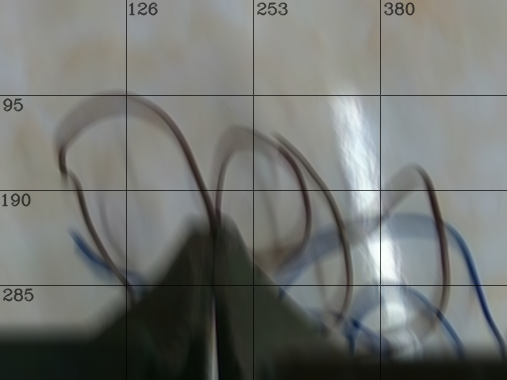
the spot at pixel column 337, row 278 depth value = 19.9 centimetres
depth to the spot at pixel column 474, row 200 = 20.7 centimetres
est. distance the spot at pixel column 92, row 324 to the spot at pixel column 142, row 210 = 4.1 centimetres
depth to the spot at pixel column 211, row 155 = 18.9 centimetres
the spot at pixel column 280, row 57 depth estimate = 19.2 centimetres
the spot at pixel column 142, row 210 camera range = 18.6 centimetres
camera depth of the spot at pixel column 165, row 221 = 18.7 centimetres
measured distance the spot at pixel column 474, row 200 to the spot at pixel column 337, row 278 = 5.7 centimetres
